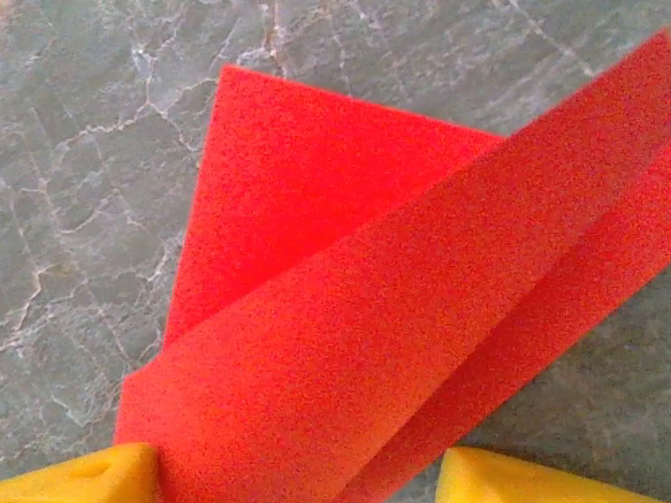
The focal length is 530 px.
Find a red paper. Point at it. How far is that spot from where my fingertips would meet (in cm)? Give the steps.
Where the fingertips would meet: pixel (303, 469), depth ≈ 9.3 cm
Red paper: pixel (390, 265), depth ≈ 7.3 cm
Forward = object depth − fingertip depth = 7.3 − 9.3 = -2.0 cm
Right of the fingertips ≈ 1.2 cm
Down from the fingertips ≈ -3.6 cm
Total distance = √(forward² + right² + down²) = √((-2.0)² + 1.2² + (-3.6)²) = 4.3 cm
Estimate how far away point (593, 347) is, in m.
0.080
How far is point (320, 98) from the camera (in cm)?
9.3
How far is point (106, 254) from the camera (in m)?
0.126
